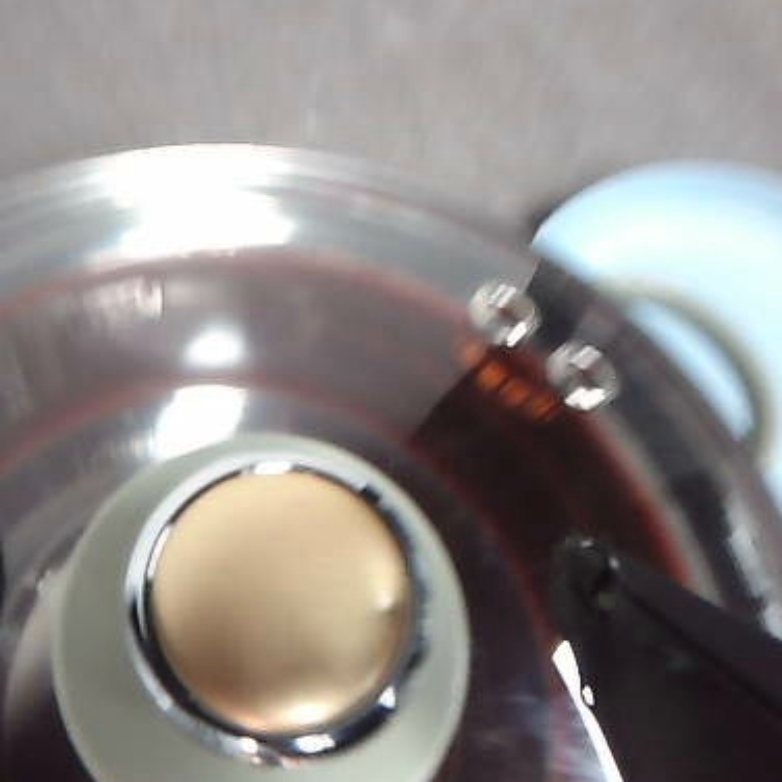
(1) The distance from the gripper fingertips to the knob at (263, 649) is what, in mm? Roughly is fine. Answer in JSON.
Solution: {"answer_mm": 14}
